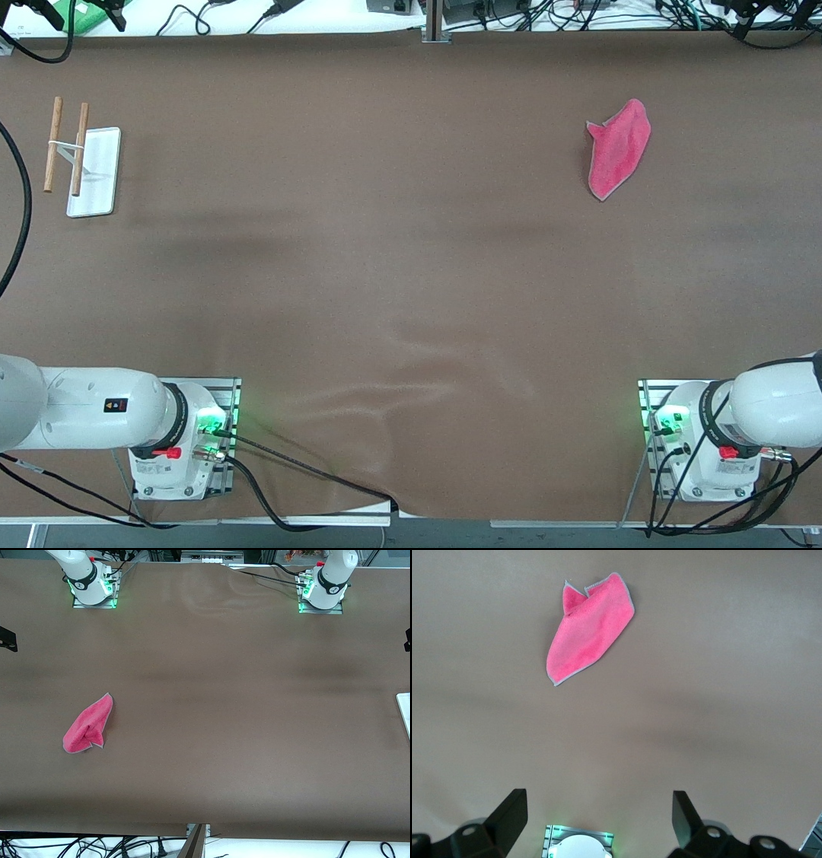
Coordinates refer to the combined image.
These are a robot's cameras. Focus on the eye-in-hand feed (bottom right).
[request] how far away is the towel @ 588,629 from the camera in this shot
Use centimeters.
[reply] About 50.3 cm from the camera.
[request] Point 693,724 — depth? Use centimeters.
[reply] Close to 61.8 cm.
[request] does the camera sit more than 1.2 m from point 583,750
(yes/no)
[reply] No.
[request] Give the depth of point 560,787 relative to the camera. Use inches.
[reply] Somewhere near 26.2 in.
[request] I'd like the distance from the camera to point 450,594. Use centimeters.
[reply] The camera is 50.6 cm from point 450,594.
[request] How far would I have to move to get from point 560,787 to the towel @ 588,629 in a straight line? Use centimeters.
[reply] Approximately 41.9 cm.
